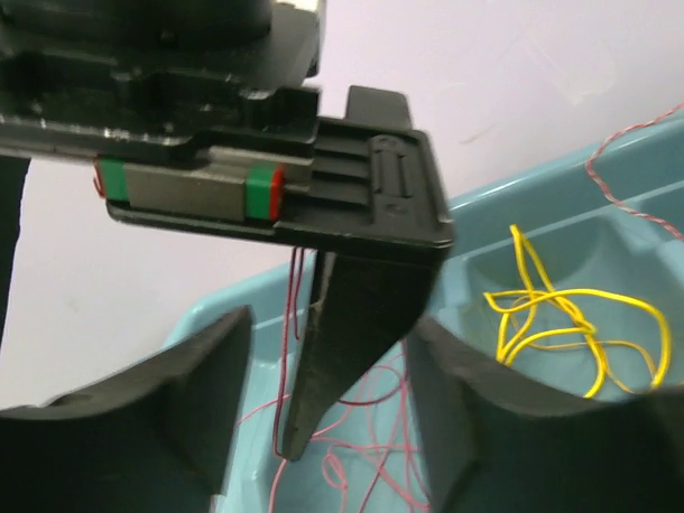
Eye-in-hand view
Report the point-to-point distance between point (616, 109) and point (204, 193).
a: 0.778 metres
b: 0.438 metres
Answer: b: 0.438 metres
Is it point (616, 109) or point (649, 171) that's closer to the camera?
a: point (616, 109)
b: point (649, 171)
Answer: b: point (649, 171)
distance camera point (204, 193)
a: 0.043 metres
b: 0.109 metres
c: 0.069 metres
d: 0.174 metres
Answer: c: 0.069 metres
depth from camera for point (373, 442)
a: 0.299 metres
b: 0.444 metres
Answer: a: 0.299 metres
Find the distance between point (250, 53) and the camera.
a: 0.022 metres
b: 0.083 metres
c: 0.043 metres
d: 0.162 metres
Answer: b: 0.083 metres
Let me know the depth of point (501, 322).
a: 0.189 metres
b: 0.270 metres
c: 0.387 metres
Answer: b: 0.270 metres
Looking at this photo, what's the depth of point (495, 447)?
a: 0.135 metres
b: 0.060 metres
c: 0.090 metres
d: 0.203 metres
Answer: b: 0.060 metres
